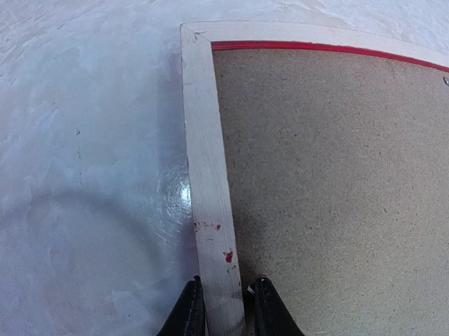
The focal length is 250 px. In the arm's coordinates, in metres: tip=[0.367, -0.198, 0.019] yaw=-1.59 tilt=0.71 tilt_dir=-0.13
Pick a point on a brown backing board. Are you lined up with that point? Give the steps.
Brown backing board: at (335, 138)
Where the gripper would land if lowered vertically: (227, 289)
Error right in the image ~ 0.060 m
Error up in the image ~ 0.070 m
Image right, in the arm's axes = (cos(yaw), sin(yaw)) = (cos(-1.59), sin(-1.59)) = (-0.019, -1.000)
Image up, in the arm's axes = (-sin(yaw), cos(yaw)) = (1.000, -0.019)
Move = error right * image right + error up * image up = 0.060 * (-0.019, -1.000) + 0.070 * (1.000, -0.019) = (0.069, -0.061) m
Goal = tip + move = (0.367, -0.198) + (0.069, -0.061) = (0.436, -0.259) m
Distance to move = sqrt(0.069**2 + (-0.061)**2) = 0.092 m
Lined up (within 0.02 m)? 0.092 >= 0.02, so no
